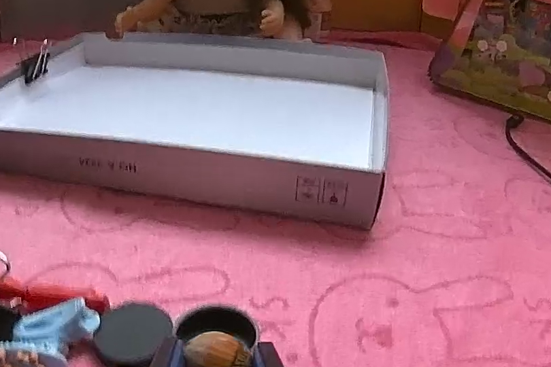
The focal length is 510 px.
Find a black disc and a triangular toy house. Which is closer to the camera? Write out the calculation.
Black disc: at (132, 334), depth ≈ 20.0 cm
Triangular toy house: at (542, 0), depth ≈ 34.6 cm
Depths: 20.0 < 34.6
Closer to the camera: black disc
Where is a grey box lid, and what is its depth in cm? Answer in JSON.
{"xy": [155, 177], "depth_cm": 28.2}
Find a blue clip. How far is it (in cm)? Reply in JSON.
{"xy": [55, 325], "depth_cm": 19.6}
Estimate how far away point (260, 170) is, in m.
0.26
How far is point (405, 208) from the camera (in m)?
0.28
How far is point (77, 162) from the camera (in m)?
0.29
